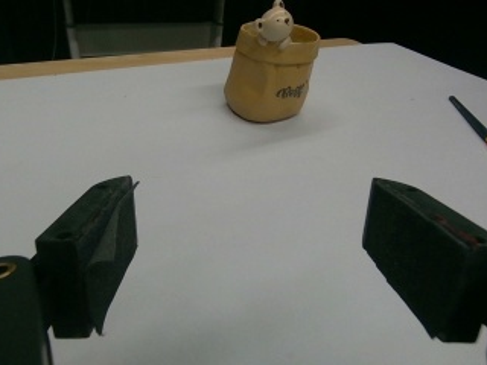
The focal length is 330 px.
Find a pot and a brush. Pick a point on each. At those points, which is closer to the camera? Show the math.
Pot: pixel (270, 73), depth: about 29.7 cm
Brush: pixel (486, 134), depth: about 34.9 cm
Depths: 29.7 < 34.9
Answer: pot
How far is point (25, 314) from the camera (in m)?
0.051
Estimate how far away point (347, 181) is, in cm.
27.1
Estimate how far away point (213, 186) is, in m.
0.248
